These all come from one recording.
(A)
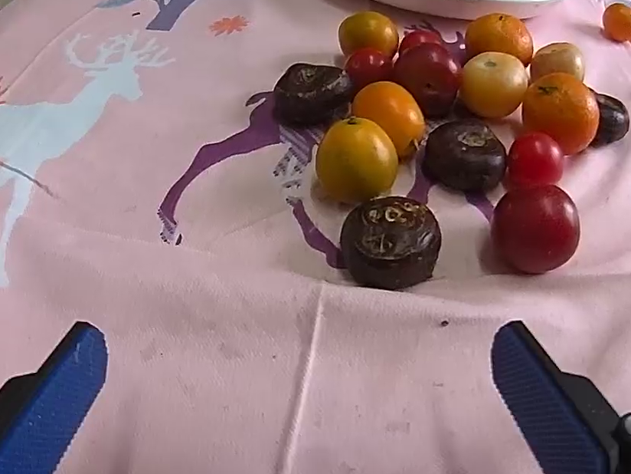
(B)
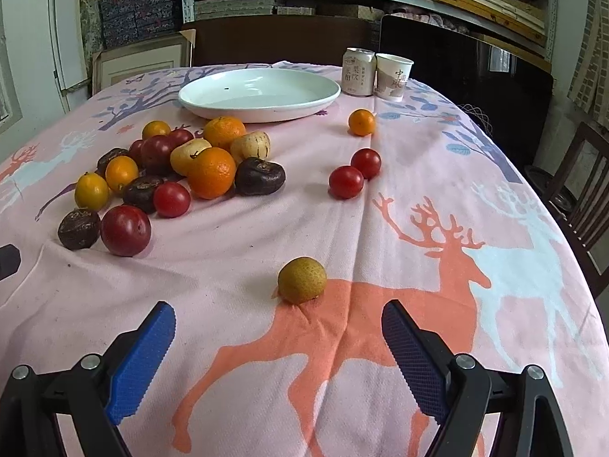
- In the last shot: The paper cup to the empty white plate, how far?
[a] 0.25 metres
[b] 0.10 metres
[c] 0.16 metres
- [a]
